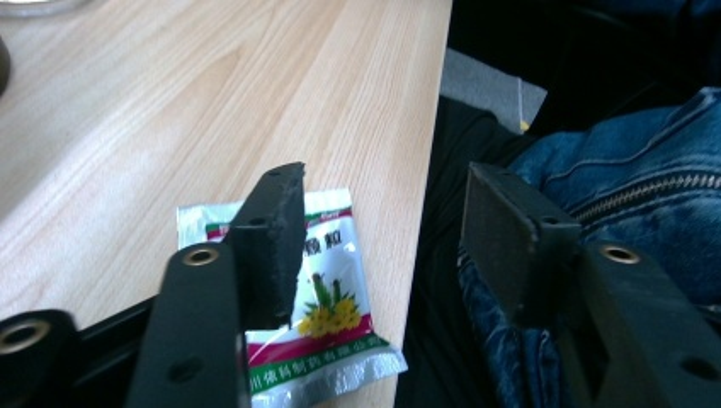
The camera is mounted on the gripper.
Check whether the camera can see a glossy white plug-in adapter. no
